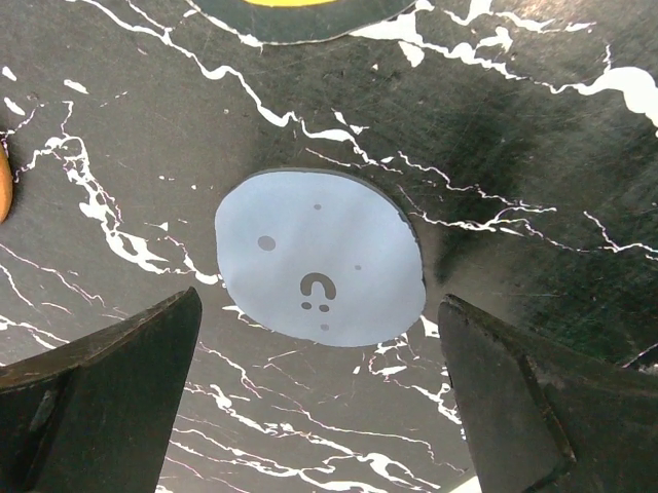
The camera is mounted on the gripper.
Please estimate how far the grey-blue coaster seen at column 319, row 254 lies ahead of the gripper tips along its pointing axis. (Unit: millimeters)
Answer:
17 mm.
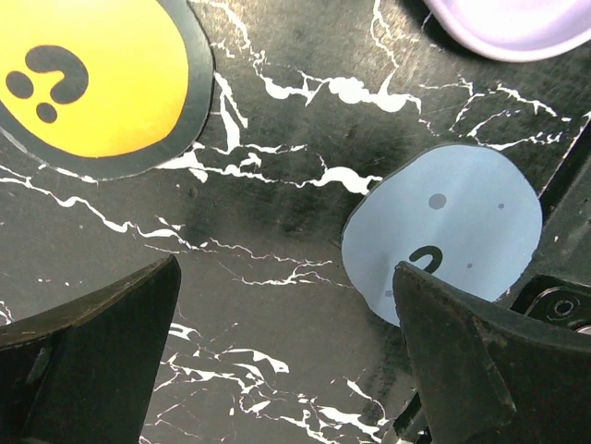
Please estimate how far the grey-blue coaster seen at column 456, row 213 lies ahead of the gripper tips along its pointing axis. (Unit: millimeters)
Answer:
18 mm.
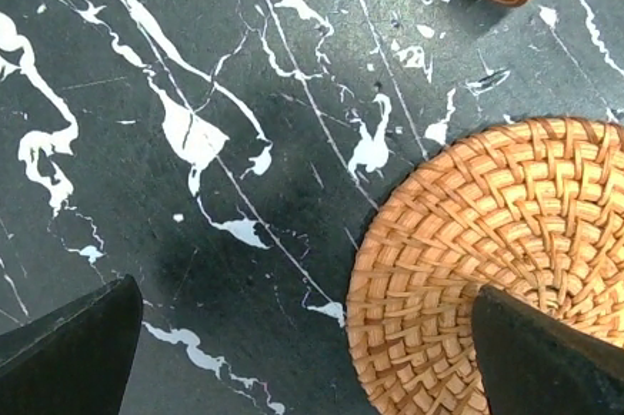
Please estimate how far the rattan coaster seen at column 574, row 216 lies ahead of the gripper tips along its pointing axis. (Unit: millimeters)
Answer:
14 mm.
